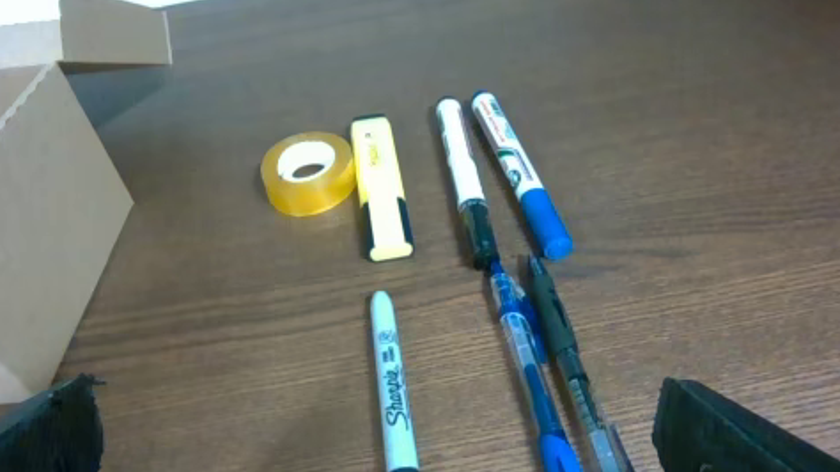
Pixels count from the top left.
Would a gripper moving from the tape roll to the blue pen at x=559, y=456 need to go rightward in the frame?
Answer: yes
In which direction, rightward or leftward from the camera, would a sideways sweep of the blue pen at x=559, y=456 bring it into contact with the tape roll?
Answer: leftward
